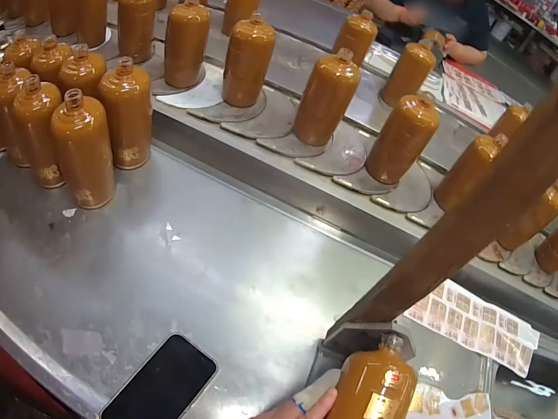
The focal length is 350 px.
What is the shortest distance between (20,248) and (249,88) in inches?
19.50

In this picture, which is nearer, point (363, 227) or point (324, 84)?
point (324, 84)

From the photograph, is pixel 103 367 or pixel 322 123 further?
pixel 322 123

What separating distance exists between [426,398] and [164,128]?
2.195ft

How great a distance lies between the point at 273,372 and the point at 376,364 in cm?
14.6

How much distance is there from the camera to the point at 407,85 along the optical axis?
0.715m

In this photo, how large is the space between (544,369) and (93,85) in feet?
3.261

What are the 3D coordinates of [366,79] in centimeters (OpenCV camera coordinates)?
(22.1, -33.5, 82.3)

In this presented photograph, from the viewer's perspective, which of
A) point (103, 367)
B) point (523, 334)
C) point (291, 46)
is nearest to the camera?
point (103, 367)

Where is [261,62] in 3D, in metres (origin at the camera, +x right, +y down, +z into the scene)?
(-0.037, -0.271, 0.598)

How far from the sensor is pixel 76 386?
32.4cm

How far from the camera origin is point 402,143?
0.557 m

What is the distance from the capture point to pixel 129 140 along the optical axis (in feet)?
1.633

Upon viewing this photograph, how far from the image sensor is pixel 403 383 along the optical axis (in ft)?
0.966

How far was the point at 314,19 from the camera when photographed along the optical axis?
106.6 cm

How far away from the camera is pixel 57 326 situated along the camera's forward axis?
362 millimetres

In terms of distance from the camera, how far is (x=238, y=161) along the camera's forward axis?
0.586 meters

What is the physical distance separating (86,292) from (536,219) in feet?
2.722

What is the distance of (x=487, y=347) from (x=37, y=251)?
745 mm

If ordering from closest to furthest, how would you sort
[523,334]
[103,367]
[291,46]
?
[103,367] < [523,334] < [291,46]

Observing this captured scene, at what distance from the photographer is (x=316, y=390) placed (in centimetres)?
31.2

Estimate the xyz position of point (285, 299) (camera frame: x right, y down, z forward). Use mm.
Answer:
(8, 126, 475)

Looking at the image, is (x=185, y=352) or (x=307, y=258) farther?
(x=307, y=258)
